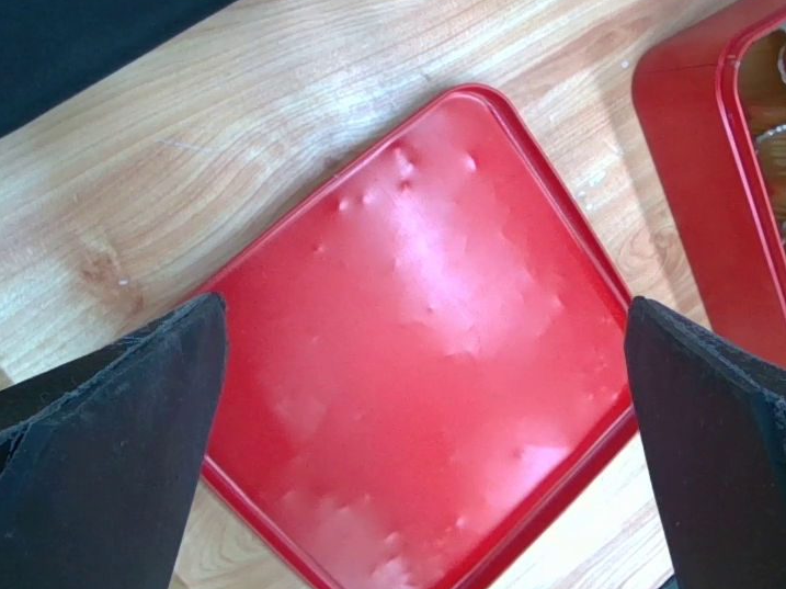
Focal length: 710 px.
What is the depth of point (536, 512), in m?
0.335
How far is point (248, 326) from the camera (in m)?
0.273
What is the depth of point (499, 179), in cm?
30.7
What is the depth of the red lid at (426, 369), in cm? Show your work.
Actual size ~ 19.2 cm
Opposite edges: (243, 520), (594, 233)
Size in the image = sqrt((594 - 243)**2 + (520 - 233)**2) = 453 px
Distance from the camera = focal length * actual size / size in the image = 710 * 19.2 / 453 = 30.1 cm
